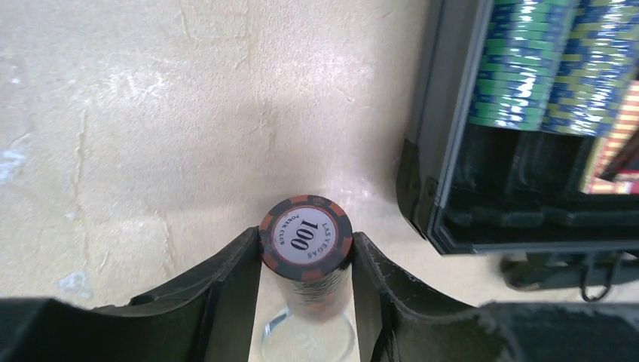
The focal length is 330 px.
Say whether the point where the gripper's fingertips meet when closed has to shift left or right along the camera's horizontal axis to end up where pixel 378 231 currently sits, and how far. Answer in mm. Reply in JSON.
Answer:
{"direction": "right", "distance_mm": 42}

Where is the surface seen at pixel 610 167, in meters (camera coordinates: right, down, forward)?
(0.167, -0.009, 0.187)

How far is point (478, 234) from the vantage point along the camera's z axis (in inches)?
6.44

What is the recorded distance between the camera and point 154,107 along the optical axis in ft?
0.505

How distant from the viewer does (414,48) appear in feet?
0.558

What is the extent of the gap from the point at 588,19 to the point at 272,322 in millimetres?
235

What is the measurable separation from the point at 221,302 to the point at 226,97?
0.107 m

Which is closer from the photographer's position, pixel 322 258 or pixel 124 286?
pixel 322 258

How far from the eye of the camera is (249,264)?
0.375 ft

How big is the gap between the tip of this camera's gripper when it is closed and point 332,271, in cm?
2.5

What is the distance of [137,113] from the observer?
0.153 metres

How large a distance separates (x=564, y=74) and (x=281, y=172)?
149mm

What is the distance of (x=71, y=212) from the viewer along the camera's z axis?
0.162 metres

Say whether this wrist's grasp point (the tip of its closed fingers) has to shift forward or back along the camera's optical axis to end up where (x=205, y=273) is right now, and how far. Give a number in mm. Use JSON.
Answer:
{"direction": "back", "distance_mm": 57}

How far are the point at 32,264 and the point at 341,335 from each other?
186 millimetres

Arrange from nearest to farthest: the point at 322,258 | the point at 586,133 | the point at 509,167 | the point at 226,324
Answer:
the point at 226,324 → the point at 322,258 → the point at 586,133 → the point at 509,167

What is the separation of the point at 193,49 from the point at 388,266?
0.128m

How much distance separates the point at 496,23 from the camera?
0.138m

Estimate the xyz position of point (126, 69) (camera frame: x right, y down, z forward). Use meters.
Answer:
(-0.089, -0.051, 0.146)

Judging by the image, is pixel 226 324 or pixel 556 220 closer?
pixel 226 324

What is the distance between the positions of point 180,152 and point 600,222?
237mm

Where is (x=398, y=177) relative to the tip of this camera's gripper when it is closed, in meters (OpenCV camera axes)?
(0.049, -0.027, 0.032)

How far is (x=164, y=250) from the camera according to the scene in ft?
0.588

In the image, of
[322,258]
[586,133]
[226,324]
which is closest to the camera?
[226,324]

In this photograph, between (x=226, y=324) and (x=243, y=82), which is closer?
(x=226, y=324)

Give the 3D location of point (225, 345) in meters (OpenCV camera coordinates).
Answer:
(-0.027, 0.044, 0.088)

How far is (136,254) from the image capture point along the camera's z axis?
177 millimetres
